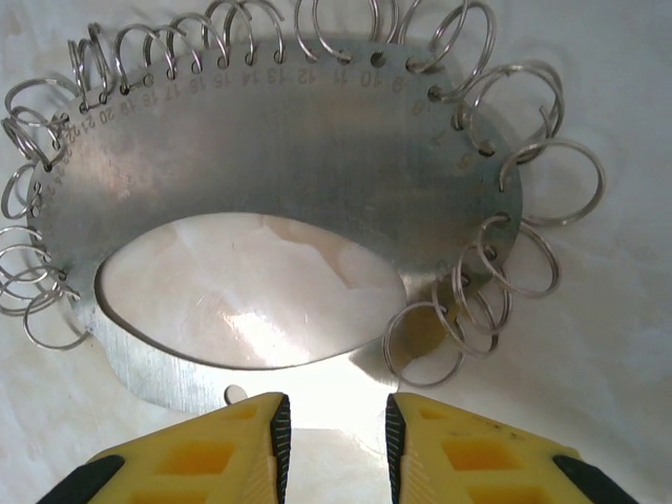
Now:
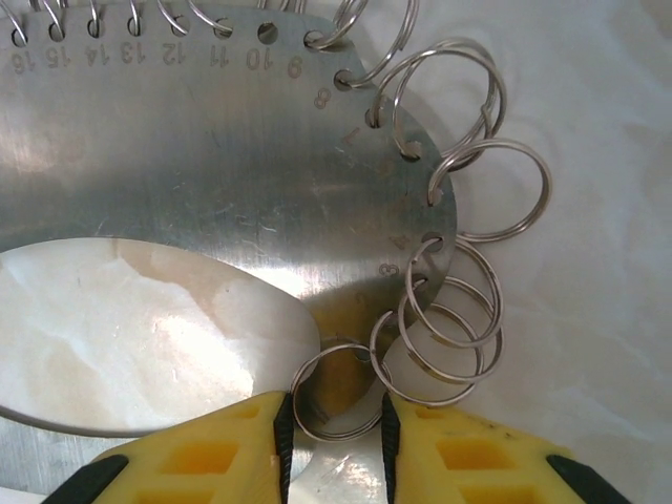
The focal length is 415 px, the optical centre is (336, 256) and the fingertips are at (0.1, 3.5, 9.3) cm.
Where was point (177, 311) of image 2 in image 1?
[309, 267]
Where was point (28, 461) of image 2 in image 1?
[172, 384]
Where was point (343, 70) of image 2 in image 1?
[435, 86]
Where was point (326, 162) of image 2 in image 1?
[418, 157]
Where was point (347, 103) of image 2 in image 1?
[437, 111]
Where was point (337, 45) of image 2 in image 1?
[432, 69]
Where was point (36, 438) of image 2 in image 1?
[179, 367]
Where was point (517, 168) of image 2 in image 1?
[575, 167]
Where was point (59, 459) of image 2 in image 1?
[195, 384]
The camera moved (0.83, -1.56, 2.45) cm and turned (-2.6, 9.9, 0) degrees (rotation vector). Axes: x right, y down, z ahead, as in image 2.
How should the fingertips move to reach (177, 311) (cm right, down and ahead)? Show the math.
Match in image 1: (309, 267)
Lens distortion: small
Without the rotation = (309, 267) rotated by (2.6, -9.9, 0) degrees = (235, 248)
Disparity in y = 248 - 311 = -63 px
Pixels from centre = 248 - 256 = -8 px
Depth = (focal length * move down - pixels from centre * move ahead) / disparity = (415 * (-1.56) - (-8) * 2.45) / (-63) = (-647.4 - (-19.6)) / (-63) = -627.8 / (-63) = 10.0 cm
Right of the camera = (x - centre x) * depth / focal length = (177 - 336) * 10.0 / 415 = -3.8 cm
Down from the camera = (y - centre y) * depth / focal length = (311 - 256) * 10.0 / 415 = 1.3 cm
Offset = (right, down, depth) - fingertips = (-3.8, 1.3, 10.0) - (0.1, 3.5, 9.3) = (-3.9, -2.2, 0.7) cm
Would the fingertips close on that exact spot? no
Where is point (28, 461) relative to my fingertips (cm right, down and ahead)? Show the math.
Match in image 1: (172, 384)
Lens distortion: small
Without the rotation = (172, 384) rotated by (2.6, -9.9, 0) degrees = (85, 374)
Disparity in y = 374 - 461 = -87 px
Pixels from centre = 374 - 256 = 118 px
Depth = (focal length * move down - pixels from centre * move ahead) / disparity = (415 * (-1.56) - 118 * 2.45) / (-87) = (-647.4 - 289.1) / (-87) = -936.5 / (-87) = 10.8 cm
Right of the camera = (x - centre x) * depth / focal length = (28 - 336) * 10.8 / 415 = -8.0 cm
Down from the camera = (y - centre y) * depth / focal length = (461 - 256) * 10.8 / 415 = 5.3 cm
Offset = (right, down, depth) - fingertips = (-8.0, 5.3, 10.8) - (0.1, 3.5, 9.3) = (-8.1, 1.8, 1.5) cm
Would the fingertips close on that exact spot? no
